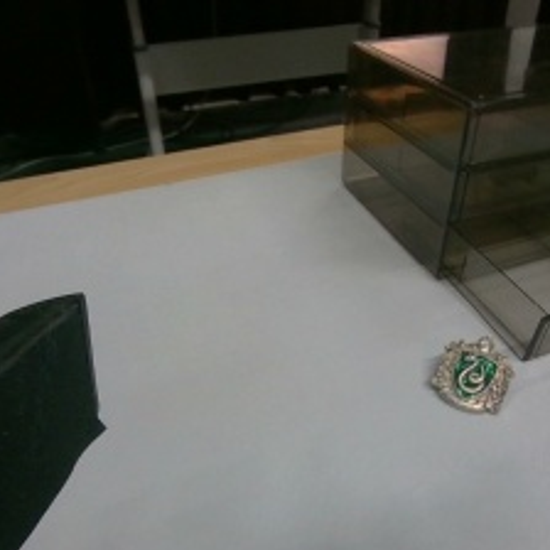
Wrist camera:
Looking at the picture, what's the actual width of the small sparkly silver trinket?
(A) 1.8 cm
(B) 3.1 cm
B
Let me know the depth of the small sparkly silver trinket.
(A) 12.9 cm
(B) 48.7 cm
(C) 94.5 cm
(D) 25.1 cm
D
